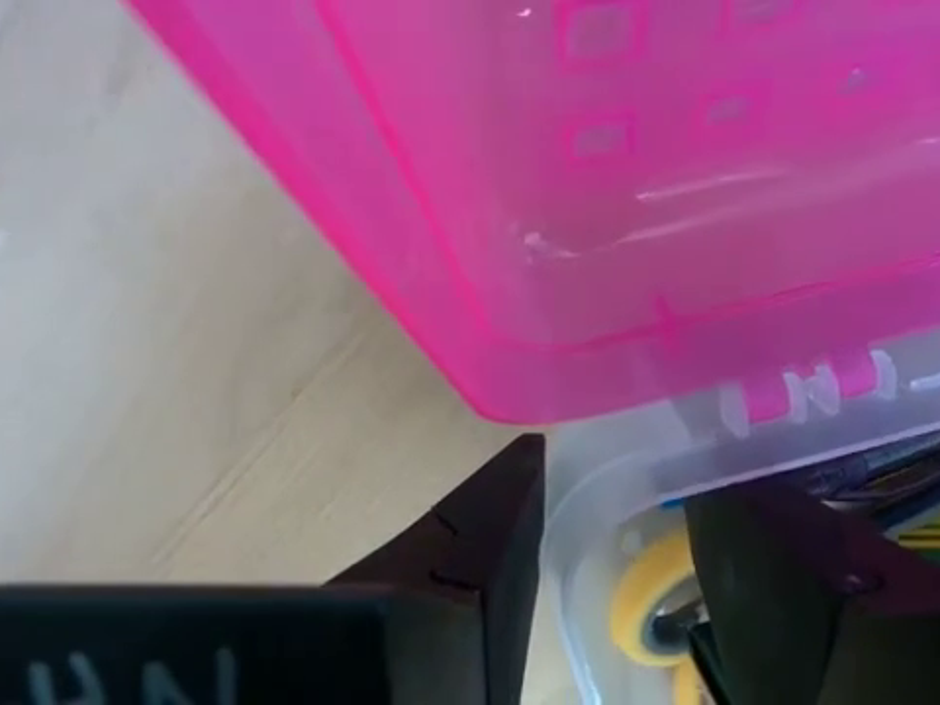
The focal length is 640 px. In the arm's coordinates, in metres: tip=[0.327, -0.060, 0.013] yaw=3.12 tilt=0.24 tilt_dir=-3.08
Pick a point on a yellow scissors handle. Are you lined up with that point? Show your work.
Yellow scissors handle: pixel (629, 592)
Spot straight below the gripper: (618, 470)
Gap right in the picture ≈ 0.001 m
Gap up in the picture ≈ -0.023 m
Picture right, in the arm's axes = (cos(yaw), sin(yaw)) = (cos(3.12), sin(3.12)) = (-1.000, 0.022)
Picture up, in the arm's axes = (-sin(yaw), cos(yaw)) = (-0.022, -1.000)
Move = gap right × picture right + gap up × picture up = 0.001 × (-1.000, 0.022) + (-0.023) × (-0.022, -1.000) = (0.000, 0.023) m
Target = tip + move = (0.327, -0.060) + (0.000, 0.023) = (0.327, -0.037) m
Length of the move = √(0.000² + 0.023²) = 0.023 m
Lined up (within 0.02 m)? 0.023 ≥ 0.02, so no
